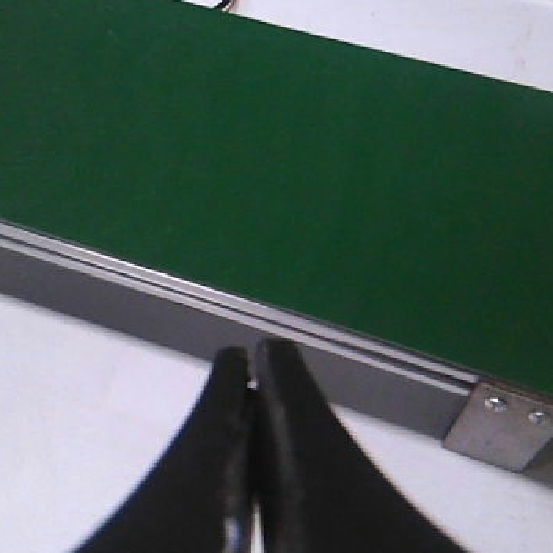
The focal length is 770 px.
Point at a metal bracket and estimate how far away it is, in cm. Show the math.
Pixel: (505, 424)
Opposite edges: (461, 412), (549, 441)
Apparent size = √((549 - 461)² + (441 - 412)²) = 93 px
Real size ≈ 3.3 cm
Depth = focal length × real size / apparent size = 770 × 3.3 / 93 = 27.3 cm
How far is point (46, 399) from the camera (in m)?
0.34
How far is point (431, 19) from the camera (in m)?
0.48
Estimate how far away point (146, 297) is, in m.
0.34
